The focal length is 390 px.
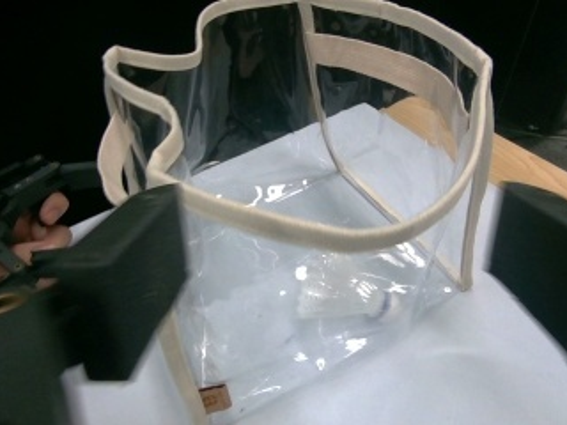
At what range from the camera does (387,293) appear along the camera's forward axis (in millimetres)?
337

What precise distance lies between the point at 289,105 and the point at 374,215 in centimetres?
14.3

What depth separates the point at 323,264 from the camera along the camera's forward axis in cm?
37.2

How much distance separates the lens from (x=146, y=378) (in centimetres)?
32.2

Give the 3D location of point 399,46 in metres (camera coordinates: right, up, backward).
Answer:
(0.088, 0.126, -0.285)

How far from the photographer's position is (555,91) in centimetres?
131.6

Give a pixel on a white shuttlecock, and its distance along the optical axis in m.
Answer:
(339, 301), 0.340 m

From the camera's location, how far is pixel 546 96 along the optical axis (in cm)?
134.4

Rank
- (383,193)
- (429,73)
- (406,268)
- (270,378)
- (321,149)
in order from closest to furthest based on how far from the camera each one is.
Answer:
(429,73) → (270,378) → (406,268) → (383,193) → (321,149)

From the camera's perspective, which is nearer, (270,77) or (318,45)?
(318,45)

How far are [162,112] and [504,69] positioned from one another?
139.8cm

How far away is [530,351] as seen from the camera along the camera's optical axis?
28.0 cm

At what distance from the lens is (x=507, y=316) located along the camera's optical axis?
30.3cm

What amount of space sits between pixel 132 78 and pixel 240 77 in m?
0.099

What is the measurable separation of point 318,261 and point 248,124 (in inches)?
6.12

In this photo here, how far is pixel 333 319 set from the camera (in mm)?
329

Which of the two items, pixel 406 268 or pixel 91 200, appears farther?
pixel 91 200

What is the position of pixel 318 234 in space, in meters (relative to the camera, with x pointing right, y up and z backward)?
(0.012, -0.007, -0.128)
